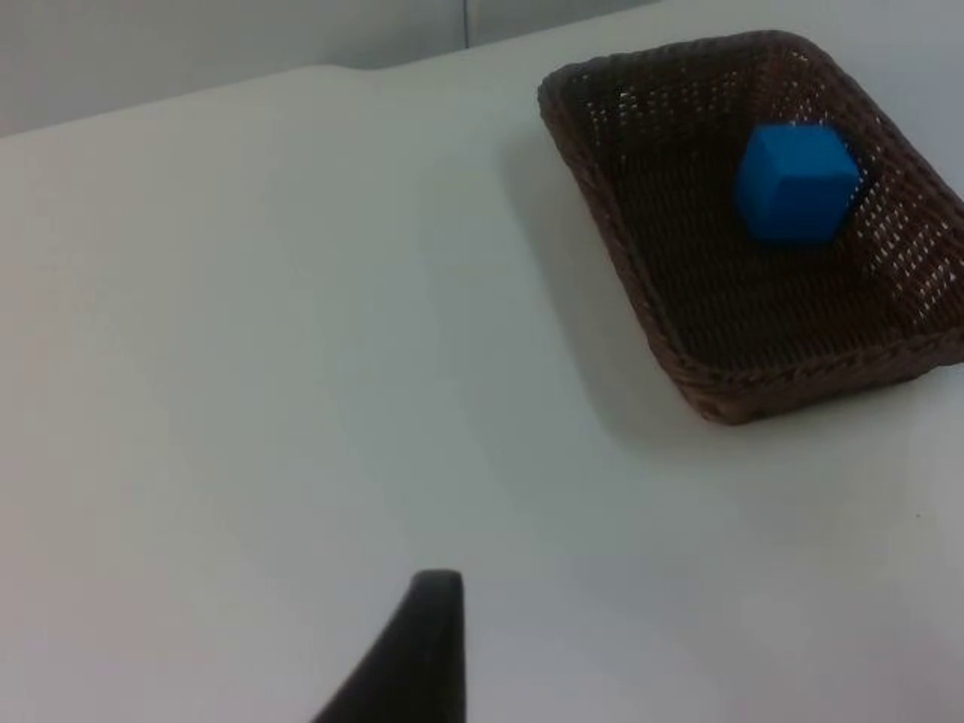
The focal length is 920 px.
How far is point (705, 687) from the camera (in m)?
0.40
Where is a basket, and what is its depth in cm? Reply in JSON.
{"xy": [610, 243], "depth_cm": 49.9}
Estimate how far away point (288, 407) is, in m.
0.51
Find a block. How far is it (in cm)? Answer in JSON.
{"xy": [797, 181], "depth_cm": 53.3}
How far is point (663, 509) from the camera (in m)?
0.46
